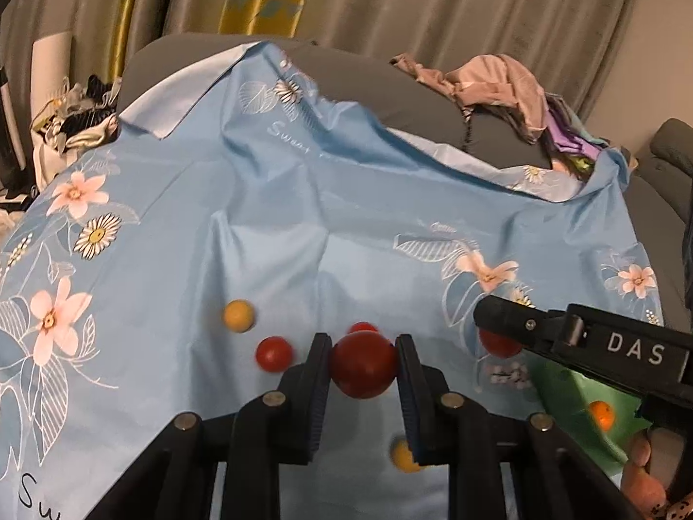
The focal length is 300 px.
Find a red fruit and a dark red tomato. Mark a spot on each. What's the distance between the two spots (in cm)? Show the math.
Red fruit: at (498, 344), depth ≈ 13.9 cm
Dark red tomato: at (363, 364), depth ≈ 10.7 cm
Gap in the image plane ≈ 6.9 cm
Depth gap = 13.9 - 10.7 = 3.2 cm
Total distance = √(gap in the image plane² + depth gap²) = √(6.9² + 3.2²) = 7.6 cm
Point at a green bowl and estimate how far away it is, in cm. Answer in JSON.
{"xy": [560, 378], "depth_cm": 19.0}
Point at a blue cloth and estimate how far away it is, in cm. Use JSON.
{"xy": [269, 223], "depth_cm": 29.5}
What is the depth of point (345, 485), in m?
0.158
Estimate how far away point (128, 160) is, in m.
0.330
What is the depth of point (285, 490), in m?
0.146
